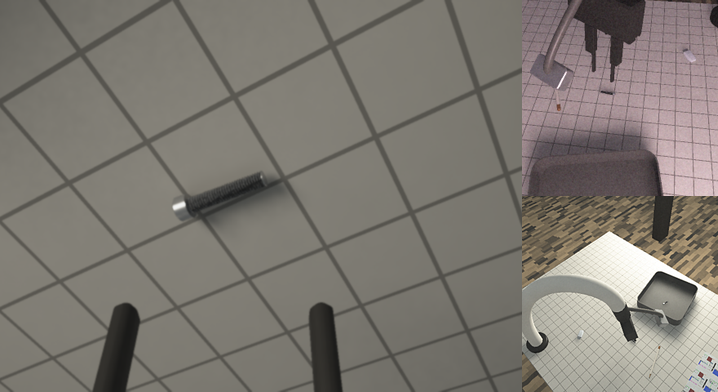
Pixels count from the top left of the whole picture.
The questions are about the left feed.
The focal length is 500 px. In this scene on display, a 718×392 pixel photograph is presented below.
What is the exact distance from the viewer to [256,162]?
0.175m

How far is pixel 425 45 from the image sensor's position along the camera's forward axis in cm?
15.2

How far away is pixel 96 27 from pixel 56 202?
6.9cm

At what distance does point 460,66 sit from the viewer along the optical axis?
15.5 cm

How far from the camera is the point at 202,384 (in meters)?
0.241

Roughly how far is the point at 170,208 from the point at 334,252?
66 mm

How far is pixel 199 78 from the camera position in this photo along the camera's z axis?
0.160 meters

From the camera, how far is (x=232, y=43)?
0.153m

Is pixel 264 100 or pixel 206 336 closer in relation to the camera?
pixel 264 100

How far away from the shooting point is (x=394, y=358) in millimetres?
227

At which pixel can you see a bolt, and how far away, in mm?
(216,195), 175 mm

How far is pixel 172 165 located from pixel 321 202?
5.6 cm

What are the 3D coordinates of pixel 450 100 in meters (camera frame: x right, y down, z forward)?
(0.061, -0.031, 0.161)

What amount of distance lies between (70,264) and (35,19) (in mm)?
96

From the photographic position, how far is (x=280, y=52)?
0.507 ft

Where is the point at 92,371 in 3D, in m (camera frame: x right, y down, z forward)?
(-0.080, 0.083, 0.238)
